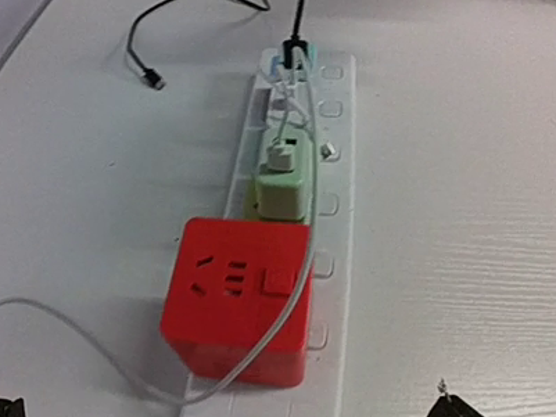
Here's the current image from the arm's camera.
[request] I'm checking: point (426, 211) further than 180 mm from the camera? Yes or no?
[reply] yes
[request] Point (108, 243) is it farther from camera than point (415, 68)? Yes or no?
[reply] no
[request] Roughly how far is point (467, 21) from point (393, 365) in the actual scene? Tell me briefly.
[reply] Between point (467, 21) and point (393, 365), the distance is 371 mm.
